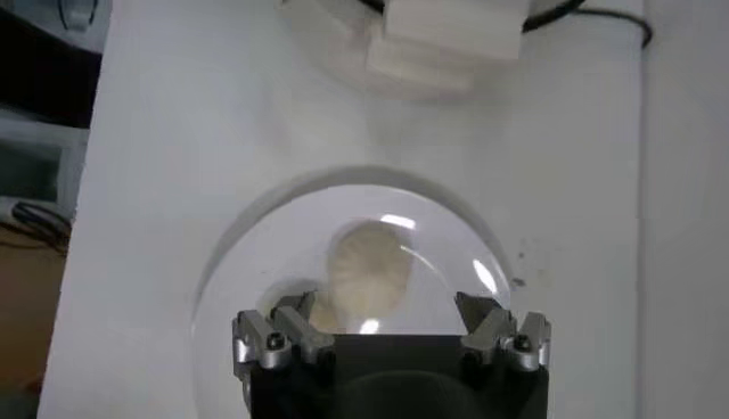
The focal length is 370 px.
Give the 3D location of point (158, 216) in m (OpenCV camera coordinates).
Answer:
(-0.197, 0.005, 0.349)

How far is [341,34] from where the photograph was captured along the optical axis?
1.269ft

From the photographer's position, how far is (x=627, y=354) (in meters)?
0.410

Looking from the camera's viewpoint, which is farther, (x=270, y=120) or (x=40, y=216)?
(x=40, y=216)

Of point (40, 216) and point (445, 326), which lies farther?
point (40, 216)

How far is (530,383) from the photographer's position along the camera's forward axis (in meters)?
0.140

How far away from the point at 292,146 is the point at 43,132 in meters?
0.725

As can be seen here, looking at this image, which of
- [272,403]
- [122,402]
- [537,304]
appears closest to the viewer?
[272,403]

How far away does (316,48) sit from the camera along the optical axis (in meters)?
0.384

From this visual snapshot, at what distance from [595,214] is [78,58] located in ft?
3.131

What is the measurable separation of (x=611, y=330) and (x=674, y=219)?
139 mm

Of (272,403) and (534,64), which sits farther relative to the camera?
(534,64)

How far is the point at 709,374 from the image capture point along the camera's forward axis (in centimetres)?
35.6

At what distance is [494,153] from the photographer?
0.404 m

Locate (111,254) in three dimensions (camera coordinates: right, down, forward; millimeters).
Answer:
(-237, 40, 341)

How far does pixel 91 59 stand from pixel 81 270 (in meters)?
0.659

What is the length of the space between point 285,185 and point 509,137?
9.70 inches

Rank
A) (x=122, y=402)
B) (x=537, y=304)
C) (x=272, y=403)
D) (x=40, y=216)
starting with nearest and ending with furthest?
(x=272, y=403) < (x=122, y=402) < (x=537, y=304) < (x=40, y=216)

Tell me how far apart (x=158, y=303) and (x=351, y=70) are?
294 millimetres

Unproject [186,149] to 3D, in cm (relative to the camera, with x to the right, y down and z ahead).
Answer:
(-17.6, -5.9, 35.8)

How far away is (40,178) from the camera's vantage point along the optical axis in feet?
2.558

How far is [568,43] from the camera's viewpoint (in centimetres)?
42.9

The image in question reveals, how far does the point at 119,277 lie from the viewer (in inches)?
13.38
